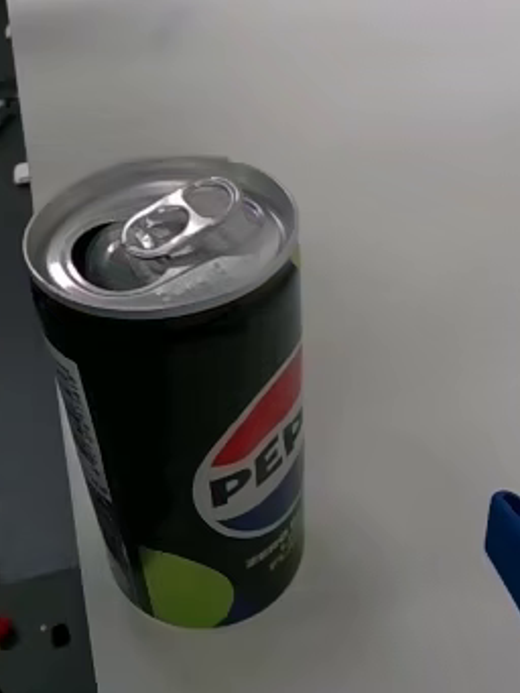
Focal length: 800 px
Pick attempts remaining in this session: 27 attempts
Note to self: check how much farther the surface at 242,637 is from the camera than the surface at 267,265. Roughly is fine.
Approx. 56 mm.

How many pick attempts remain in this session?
27 attempts

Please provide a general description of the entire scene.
An opened black Pepsi can with a silver top and a green patch near its base stands on a pale, plain surface. Part of a blue object is visible at the right edge. A darker grey area with a few small items lies beyond the surface on the left.

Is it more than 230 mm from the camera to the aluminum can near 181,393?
Nope.

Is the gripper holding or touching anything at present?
The gripper does not appear to be holding or touching anything.

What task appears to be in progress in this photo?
The task is not certain, but the camera appears to be approaching a beverage can, possibly to pick it up.

